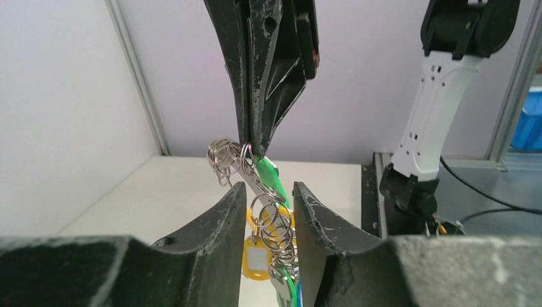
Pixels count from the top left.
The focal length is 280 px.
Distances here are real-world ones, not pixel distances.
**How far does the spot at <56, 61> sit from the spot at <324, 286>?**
82.0 cm.

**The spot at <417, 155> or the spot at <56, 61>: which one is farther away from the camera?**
The spot at <56, 61>.

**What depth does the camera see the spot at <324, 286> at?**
6.1 cm.

